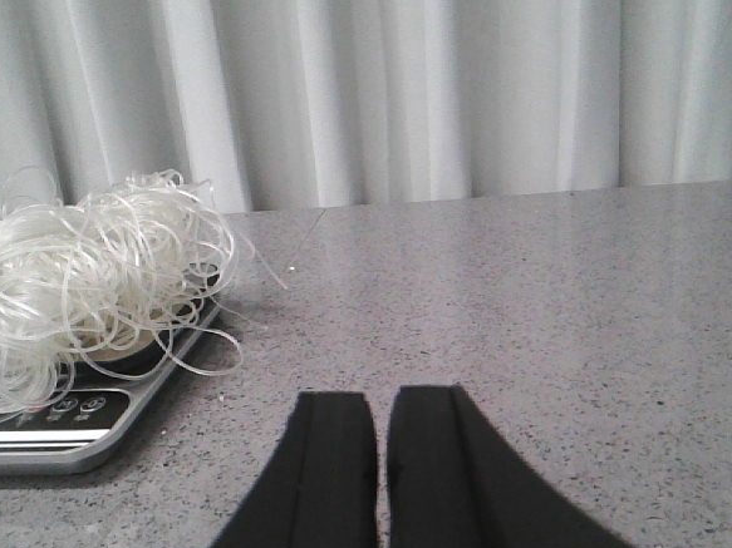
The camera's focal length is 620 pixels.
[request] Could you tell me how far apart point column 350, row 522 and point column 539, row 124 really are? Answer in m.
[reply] 0.664 m
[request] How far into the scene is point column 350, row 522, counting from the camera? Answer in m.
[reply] 0.074 m
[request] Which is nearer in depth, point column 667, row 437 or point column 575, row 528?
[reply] point column 575, row 528
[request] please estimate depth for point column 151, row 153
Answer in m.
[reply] 0.745 m
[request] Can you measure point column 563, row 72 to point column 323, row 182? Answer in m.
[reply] 0.286 m
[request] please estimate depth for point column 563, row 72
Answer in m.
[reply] 0.652 m
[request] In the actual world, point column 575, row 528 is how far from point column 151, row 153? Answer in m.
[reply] 0.752 m
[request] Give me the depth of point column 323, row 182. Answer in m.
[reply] 0.718 m
